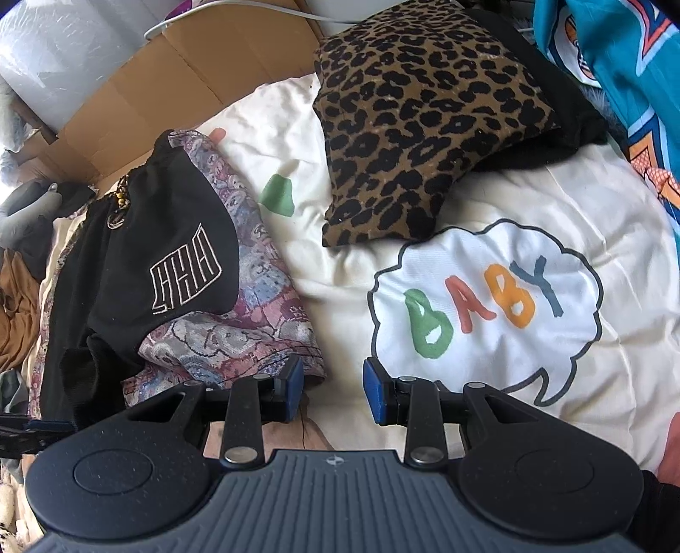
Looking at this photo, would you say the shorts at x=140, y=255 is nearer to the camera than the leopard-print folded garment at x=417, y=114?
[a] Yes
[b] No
b
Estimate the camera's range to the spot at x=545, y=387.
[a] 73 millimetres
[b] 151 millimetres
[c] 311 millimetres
b
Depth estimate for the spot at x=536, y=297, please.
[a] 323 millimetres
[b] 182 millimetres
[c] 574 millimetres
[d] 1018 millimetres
b
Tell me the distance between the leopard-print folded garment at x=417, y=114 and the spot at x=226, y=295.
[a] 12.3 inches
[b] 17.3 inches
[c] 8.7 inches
c
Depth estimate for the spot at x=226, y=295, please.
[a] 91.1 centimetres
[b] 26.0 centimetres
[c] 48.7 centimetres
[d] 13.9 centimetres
b
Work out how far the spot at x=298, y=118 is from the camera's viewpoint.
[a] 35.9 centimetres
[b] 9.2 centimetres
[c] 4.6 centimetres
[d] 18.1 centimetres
a
